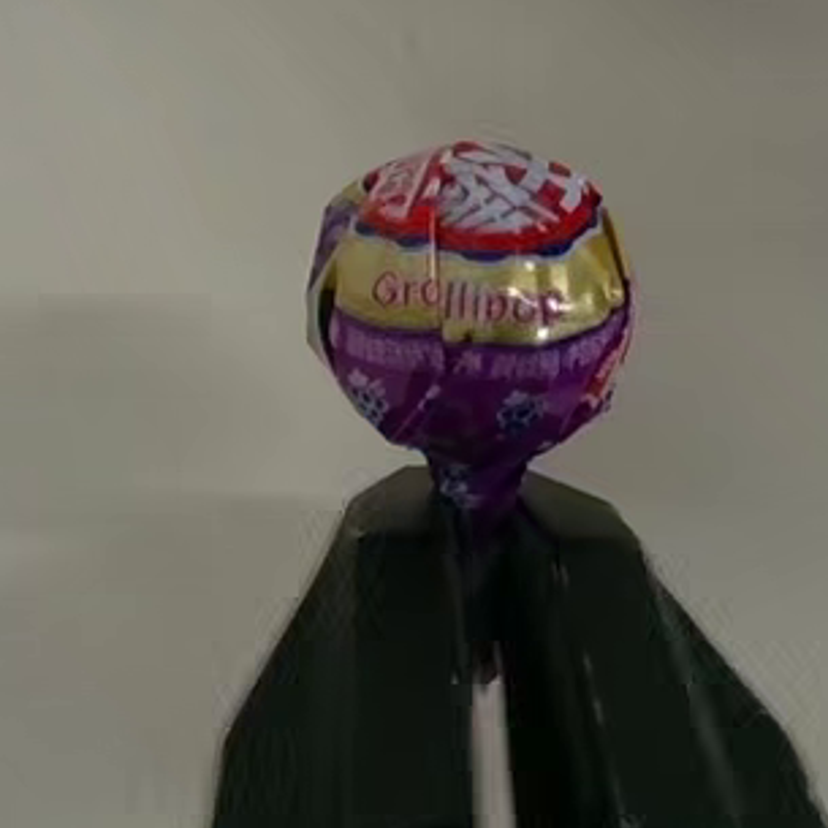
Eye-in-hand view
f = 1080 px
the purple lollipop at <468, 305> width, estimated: 1in
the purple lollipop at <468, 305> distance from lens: 3in
